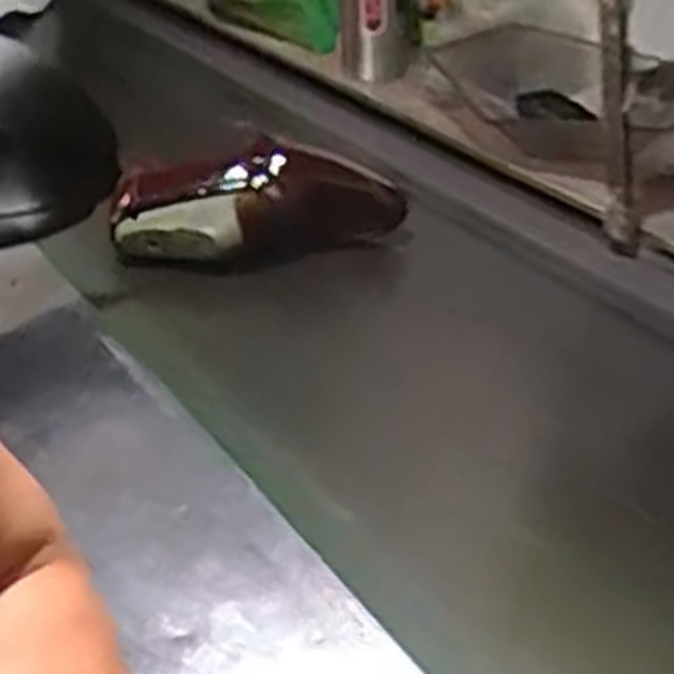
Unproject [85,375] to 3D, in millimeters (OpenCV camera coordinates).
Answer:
(-182, 28, 787)

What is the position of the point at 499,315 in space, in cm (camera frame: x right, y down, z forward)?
(14.2, -1.9, 97.3)

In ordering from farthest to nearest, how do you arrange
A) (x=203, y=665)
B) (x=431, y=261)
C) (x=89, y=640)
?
(x=431, y=261), (x=203, y=665), (x=89, y=640)

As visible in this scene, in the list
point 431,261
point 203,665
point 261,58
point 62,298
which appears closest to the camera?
point 203,665

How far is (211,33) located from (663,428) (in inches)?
39.55

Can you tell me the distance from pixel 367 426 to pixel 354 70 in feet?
1.863

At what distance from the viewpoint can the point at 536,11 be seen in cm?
116.5

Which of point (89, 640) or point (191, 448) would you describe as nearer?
point (89, 640)

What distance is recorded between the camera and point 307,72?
1.404m

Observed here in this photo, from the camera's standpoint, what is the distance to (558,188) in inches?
43.61

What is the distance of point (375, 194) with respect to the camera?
1018mm

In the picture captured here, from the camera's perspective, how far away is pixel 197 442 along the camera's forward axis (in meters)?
0.708

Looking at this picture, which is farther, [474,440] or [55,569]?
[474,440]

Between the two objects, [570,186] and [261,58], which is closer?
[570,186]

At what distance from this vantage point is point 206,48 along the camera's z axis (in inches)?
62.25

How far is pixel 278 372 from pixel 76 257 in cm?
21.7

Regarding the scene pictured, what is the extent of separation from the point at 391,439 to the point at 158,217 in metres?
0.290

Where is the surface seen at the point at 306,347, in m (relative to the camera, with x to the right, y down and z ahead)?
(-0.028, 0.010, 0.972)

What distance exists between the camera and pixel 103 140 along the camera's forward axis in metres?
0.851

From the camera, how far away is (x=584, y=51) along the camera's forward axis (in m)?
1.142

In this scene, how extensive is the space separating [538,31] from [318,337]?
1.510 feet

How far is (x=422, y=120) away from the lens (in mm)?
1315

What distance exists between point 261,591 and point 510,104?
73.9cm
